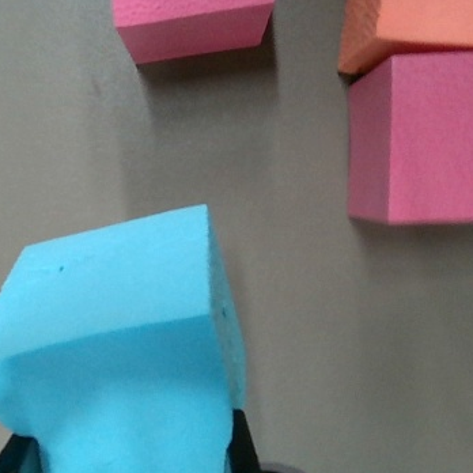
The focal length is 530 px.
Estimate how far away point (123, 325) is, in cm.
11.7
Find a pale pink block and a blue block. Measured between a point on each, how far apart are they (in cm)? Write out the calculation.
Pale pink block: at (453, 131), depth ≈ 19.0 cm
Blue block: at (108, 355), depth ≈ 11.9 cm
Difference across the image ≈ 13.5 cm
Depth difference = 19.0 - 11.9 = 7.1 cm
Total distance = √(difference across the image² + depth difference²) = √(13.5² + 7.1²) = 15.3 cm
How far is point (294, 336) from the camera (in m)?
0.264
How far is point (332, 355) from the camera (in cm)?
26.4
